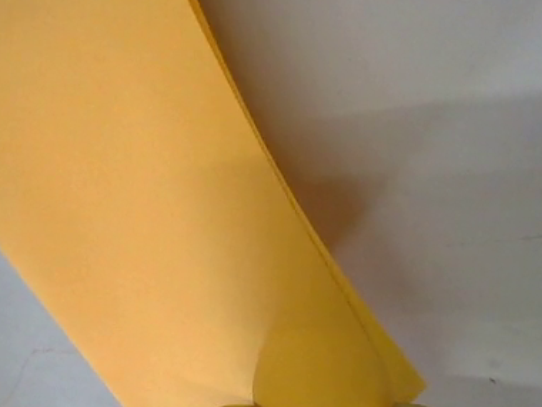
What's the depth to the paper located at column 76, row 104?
Maybe 10.8 cm.
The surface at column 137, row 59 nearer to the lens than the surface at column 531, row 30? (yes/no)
No
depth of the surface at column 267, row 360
I'd estimate 10.2 cm.
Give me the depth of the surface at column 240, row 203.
9.9 cm, roughly.
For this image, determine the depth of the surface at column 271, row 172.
It's roughly 9.4 cm from the lens.
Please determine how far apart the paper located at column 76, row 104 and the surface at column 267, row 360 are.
About 5.9 cm apart.
